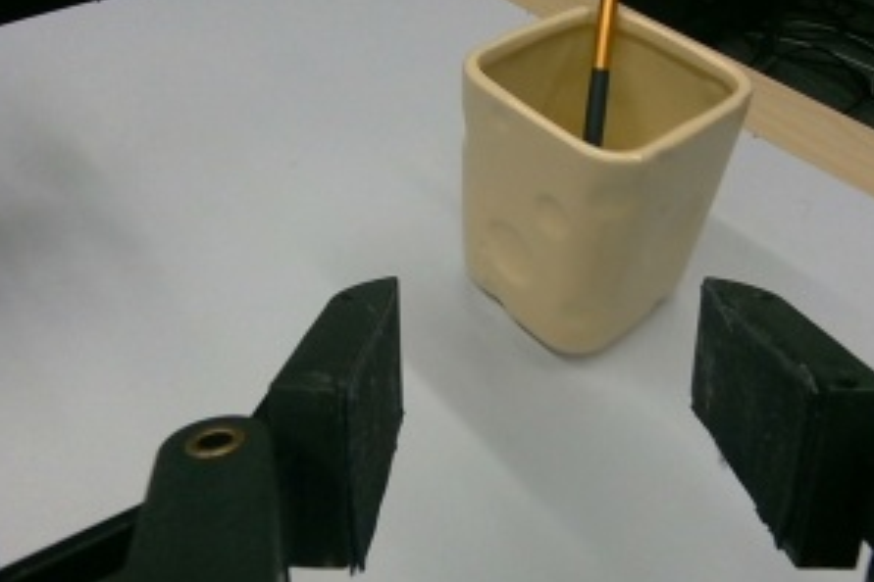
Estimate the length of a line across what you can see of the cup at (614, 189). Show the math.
Real span: about 9.8 cm
Opposite edges: (466, 130), (701, 224)
Span in the image = sqrt((701 - 466)^2 + (224 - 130)^2) = 253 px
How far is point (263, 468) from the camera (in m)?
0.06
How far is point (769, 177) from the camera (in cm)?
35.9
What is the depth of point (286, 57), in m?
0.42
